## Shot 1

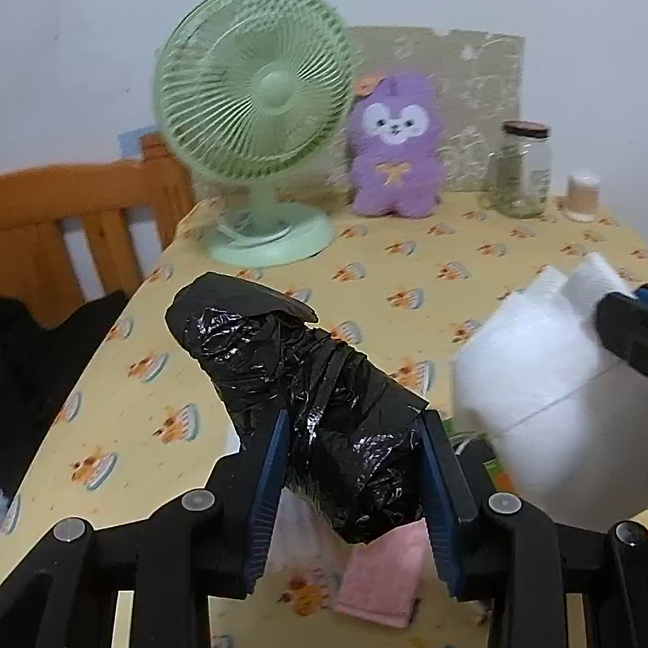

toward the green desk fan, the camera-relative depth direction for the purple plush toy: closer
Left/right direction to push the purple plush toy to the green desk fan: left.
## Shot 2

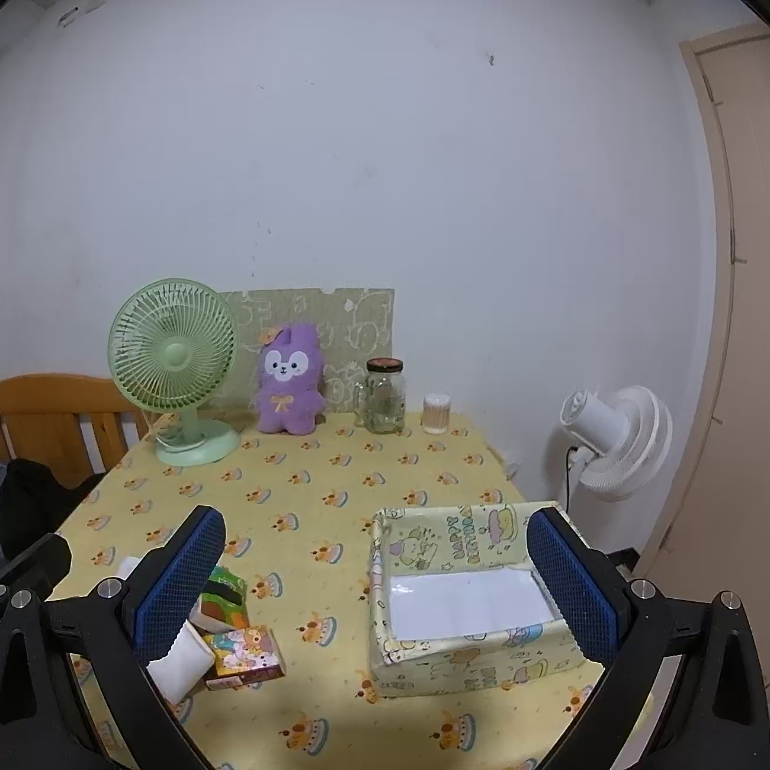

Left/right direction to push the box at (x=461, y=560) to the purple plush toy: left.
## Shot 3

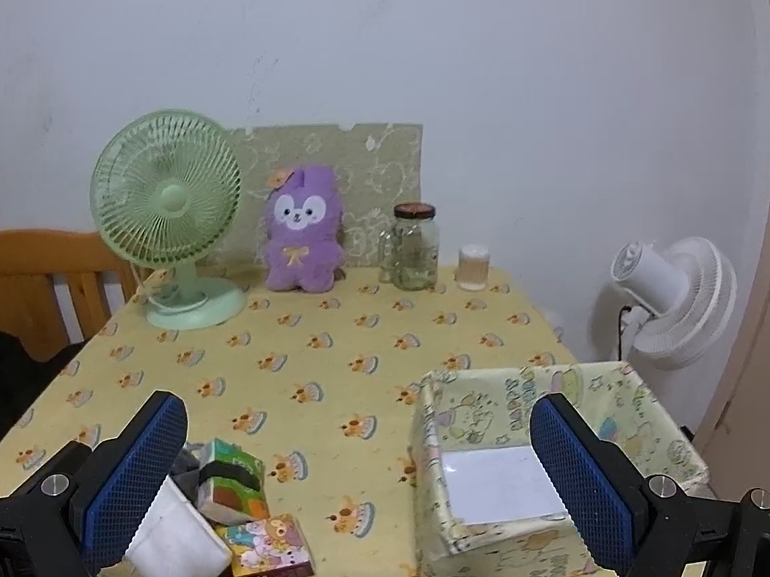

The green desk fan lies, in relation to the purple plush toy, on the left side of it in the image.
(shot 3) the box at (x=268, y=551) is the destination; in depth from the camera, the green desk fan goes closer
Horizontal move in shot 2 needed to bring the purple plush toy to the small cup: right.
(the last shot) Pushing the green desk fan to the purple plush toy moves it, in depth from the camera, farther
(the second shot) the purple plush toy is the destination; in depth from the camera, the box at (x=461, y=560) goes farther
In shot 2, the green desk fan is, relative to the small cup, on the left.
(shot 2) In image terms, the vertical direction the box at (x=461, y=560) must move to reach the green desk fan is up.
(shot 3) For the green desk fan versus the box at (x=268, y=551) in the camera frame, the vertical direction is up.
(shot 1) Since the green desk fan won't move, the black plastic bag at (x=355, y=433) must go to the left in the image to meet it.
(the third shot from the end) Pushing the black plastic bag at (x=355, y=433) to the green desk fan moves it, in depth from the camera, farther
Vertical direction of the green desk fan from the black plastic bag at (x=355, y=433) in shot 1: up
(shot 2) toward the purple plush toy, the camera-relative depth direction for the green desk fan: farther
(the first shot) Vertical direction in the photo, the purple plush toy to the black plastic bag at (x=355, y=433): down.
